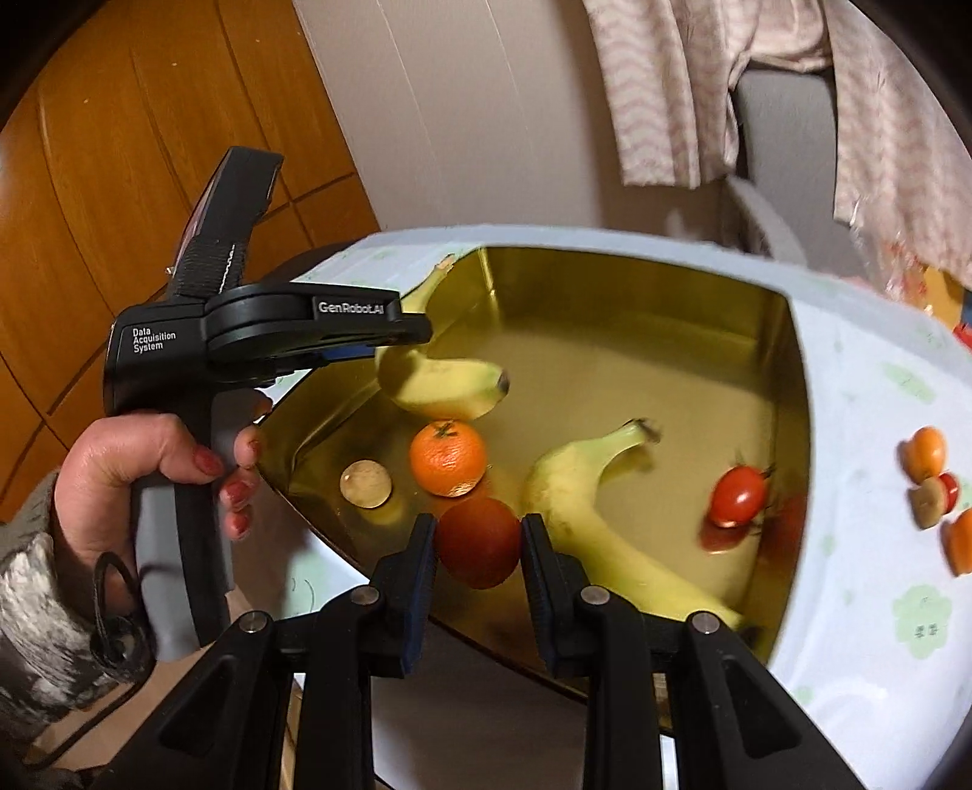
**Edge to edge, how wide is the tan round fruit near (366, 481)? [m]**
Roughly 0.029 m.

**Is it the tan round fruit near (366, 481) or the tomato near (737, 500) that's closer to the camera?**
The tomato.

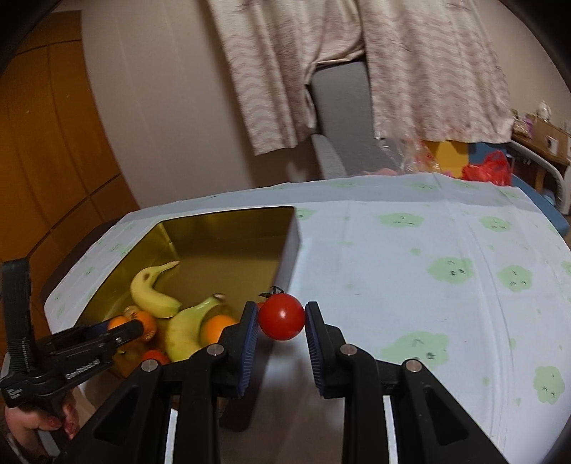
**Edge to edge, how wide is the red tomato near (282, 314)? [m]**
Roughly 0.025 m.

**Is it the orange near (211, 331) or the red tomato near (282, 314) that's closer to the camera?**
The red tomato.

